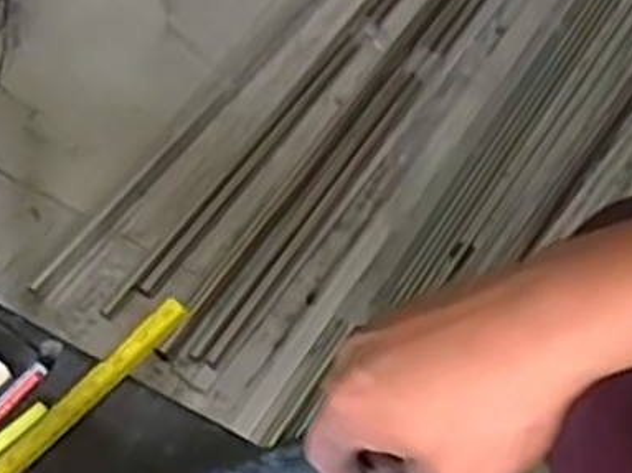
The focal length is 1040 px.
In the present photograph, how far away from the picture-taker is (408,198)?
127.5cm

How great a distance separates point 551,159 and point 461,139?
11.5cm

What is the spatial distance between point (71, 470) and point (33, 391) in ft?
0.207

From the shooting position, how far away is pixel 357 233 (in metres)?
1.253

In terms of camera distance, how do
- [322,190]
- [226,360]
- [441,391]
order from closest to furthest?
[441,391] → [226,360] → [322,190]

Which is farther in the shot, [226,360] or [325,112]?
[325,112]

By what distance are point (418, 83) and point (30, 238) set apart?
530mm

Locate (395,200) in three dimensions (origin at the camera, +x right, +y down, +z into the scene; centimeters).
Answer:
(9.6, -4.4, 127.3)

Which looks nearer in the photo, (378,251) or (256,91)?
(378,251)

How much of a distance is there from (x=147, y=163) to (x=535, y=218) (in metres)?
0.493

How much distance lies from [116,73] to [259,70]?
195 mm

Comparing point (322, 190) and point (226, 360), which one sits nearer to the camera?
point (226, 360)

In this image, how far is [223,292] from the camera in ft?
4.006

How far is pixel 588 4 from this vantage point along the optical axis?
1403mm

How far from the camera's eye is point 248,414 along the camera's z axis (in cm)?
116.2

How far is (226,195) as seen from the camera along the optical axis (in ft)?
4.276

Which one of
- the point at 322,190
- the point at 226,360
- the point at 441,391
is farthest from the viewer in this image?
the point at 322,190

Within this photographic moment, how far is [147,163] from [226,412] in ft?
1.182

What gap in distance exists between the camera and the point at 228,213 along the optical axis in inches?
50.69

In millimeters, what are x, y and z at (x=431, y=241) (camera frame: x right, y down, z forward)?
(138, 7, 1249)

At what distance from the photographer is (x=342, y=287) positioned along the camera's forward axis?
47.88 inches

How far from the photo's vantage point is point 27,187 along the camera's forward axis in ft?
4.356

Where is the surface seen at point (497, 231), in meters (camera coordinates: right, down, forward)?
(0.219, -0.005, 1.260)
